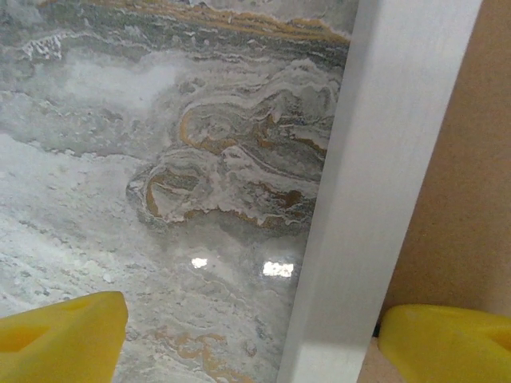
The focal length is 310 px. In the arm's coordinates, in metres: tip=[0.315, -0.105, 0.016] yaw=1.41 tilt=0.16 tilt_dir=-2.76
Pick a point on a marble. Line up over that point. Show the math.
Marble: at (165, 125)
Going straight down, the gripper lands at: (267, 280)
Offset right in the image ≈ -0.030 m
Offset up in the image ≈ 0.052 m
Image right, in the arm's axes = (cos(yaw), sin(yaw)) = (cos(1.41), sin(1.41)) = (0.160, 0.987)
Image up, in the arm's axes = (-sin(yaw), cos(yaw)) = (-0.987, 0.160)
Move = offset right * image right + offset up * image up = -0.030 * (0.160, 0.987) + 0.052 * (-0.987, 0.160) = (-0.056, -0.021) m
Target = tip + move = (0.315, -0.105) + (-0.056, -0.021) = (0.259, -0.126) m
Distance to move = sqrt((-0.056)^2 + (-0.021)^2) = 0.060 m
Lined up before moving (within 0.02 m)? 0.060 >= 0.02, so no
